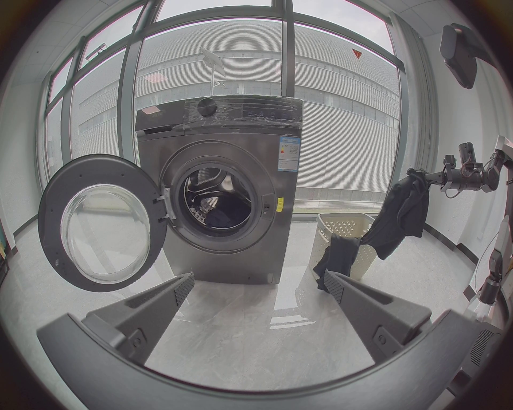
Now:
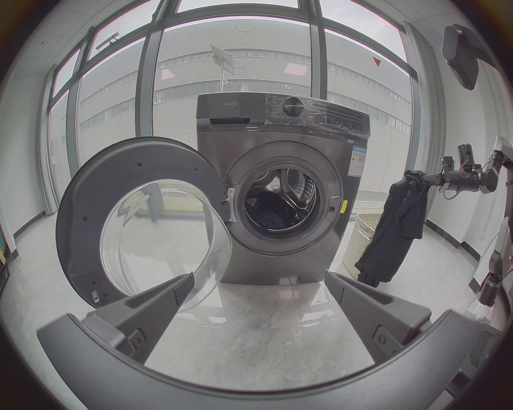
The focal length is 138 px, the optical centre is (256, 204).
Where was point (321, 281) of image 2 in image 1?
[278, 283]
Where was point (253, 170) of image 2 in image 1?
[180, 171]
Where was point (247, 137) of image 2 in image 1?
[171, 142]
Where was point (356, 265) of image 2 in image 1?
[314, 269]
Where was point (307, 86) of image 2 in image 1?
[276, 83]
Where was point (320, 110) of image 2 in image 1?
[236, 106]
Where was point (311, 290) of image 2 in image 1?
[264, 292]
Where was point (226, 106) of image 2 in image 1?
[154, 118]
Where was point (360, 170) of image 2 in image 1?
[294, 163]
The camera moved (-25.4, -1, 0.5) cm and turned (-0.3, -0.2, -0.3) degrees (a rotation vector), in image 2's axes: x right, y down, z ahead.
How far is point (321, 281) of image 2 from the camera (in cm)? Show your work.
In image 1: (278, 283)
Lens distortion: too large to triangulate
Depth by eye ~ 68.4 cm
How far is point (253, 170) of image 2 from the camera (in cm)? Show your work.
In image 1: (180, 171)
Lens distortion: too large to triangulate
Depth by eye ~ 43.9 cm
